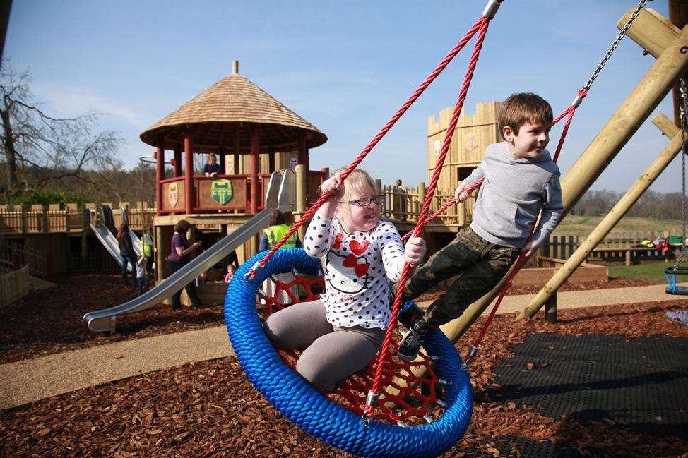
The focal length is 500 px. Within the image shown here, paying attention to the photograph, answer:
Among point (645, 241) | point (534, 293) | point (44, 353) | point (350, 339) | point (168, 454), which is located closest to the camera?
point (350, 339)

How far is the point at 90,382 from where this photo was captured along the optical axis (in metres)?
5.07

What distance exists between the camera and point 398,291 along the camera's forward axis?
209 cm

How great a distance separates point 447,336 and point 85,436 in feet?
9.36

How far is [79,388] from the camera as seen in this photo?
16.0 feet

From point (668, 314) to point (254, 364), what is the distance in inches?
246

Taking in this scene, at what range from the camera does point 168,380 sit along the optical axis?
508 centimetres

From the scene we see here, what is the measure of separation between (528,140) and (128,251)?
12.4 metres

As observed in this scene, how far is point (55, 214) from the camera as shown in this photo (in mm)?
20516

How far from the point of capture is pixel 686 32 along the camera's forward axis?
357 cm

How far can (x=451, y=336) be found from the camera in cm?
378

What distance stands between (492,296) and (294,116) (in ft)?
33.0

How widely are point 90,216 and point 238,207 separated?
38.2 feet

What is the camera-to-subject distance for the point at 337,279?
2545 millimetres

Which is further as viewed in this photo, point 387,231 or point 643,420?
point 643,420

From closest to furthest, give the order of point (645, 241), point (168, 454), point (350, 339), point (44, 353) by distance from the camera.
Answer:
point (350, 339)
point (168, 454)
point (44, 353)
point (645, 241)

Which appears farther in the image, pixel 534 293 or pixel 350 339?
pixel 534 293

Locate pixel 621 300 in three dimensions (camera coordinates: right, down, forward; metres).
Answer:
(5.36, 1.39, 9.62)

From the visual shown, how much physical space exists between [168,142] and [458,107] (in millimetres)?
13082

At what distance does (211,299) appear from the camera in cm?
954

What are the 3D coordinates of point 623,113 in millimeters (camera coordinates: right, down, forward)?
(1978, -815, 3531)

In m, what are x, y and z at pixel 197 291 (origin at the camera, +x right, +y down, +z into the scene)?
(-2.76, 1.18, 9.38)

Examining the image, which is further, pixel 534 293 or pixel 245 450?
pixel 534 293
